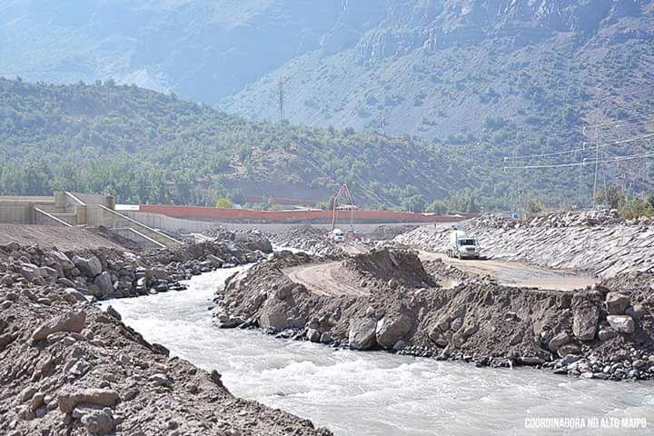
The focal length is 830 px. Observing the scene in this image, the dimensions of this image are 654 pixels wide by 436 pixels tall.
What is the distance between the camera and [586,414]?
16.9 m

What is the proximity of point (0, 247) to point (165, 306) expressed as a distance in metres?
8.42

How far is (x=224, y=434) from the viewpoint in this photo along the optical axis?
10.5 metres

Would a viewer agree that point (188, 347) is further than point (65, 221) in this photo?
No

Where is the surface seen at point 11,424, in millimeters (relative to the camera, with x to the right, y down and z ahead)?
(-4583, 3000, 12039)

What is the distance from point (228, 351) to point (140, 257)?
2690 centimetres

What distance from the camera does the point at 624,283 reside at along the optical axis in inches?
1288

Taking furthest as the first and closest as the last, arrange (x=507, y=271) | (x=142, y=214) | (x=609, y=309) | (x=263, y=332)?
1. (x=142, y=214)
2. (x=507, y=271)
3. (x=263, y=332)
4. (x=609, y=309)

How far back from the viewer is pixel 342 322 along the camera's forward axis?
25531 millimetres

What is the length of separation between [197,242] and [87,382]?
48.8m

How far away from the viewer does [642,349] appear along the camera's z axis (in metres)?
21.1

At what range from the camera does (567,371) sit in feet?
67.6

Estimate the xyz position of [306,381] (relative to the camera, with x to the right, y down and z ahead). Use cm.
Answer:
(-48, 386, 1964)

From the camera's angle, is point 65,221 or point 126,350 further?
point 65,221

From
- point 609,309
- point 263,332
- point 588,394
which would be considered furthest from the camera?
point 263,332

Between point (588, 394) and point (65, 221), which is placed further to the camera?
point (65, 221)

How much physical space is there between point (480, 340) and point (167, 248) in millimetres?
36892

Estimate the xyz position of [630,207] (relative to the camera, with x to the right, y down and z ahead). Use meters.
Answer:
(27.48, -0.94, 75.00)

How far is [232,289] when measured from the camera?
34906 millimetres

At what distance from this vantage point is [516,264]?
178 feet

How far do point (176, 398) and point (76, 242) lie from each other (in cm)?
4009

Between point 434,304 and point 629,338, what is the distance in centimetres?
554

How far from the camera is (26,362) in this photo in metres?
13.6
